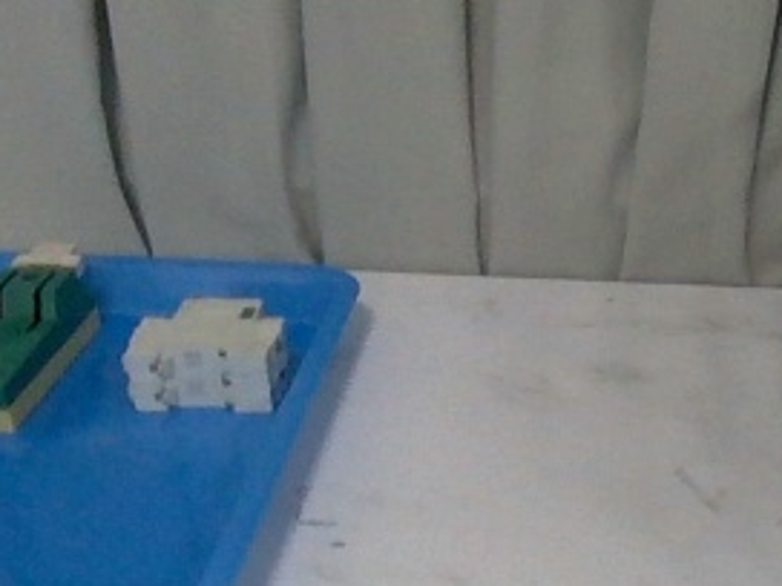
Input: For the green terminal block at pixel (12, 349) to have a larger x coordinate than the white blocky component at pixel (211, 360), which way must the x-axis increase across the image: left or right?
Output: left
Input: If I pad the canvas so the green terminal block at pixel (12, 349) ends up centred, which side needs no padding, left or right?
Output: right
Input: In a left-to-right scan of the image, is the white blocky component at pixel (211, 360) met before or after the midpoint?
Output: before
